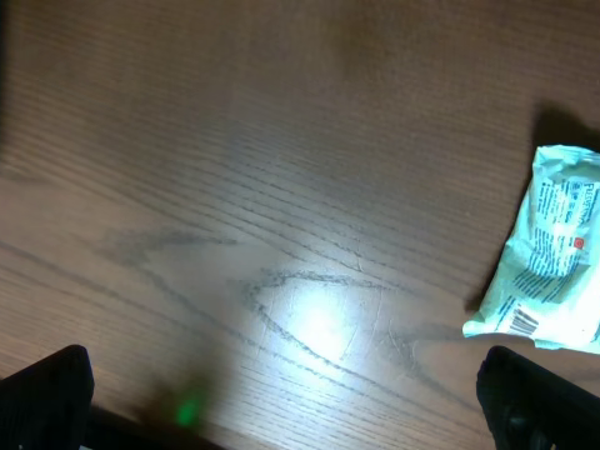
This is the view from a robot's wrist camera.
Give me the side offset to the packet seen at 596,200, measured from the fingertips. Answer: right 15.7 centimetres
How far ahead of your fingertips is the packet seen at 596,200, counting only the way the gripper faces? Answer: 11.5 centimetres
